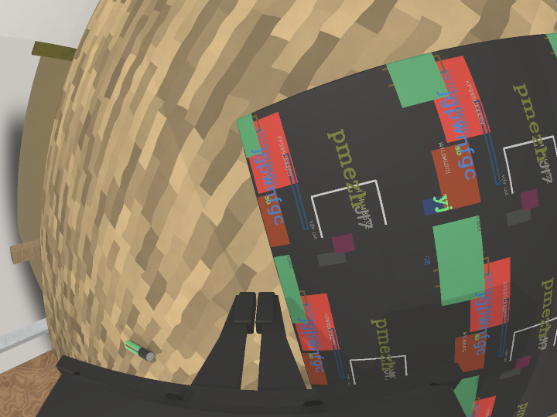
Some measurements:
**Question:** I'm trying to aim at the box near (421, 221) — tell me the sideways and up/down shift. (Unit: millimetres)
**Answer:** right 62 mm / up 37 mm

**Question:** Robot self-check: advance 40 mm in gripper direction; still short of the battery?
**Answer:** yes

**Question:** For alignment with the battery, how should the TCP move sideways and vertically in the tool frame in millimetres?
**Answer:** left 171 mm / down 197 mm

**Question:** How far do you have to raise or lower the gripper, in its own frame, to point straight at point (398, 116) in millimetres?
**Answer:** up 74 mm

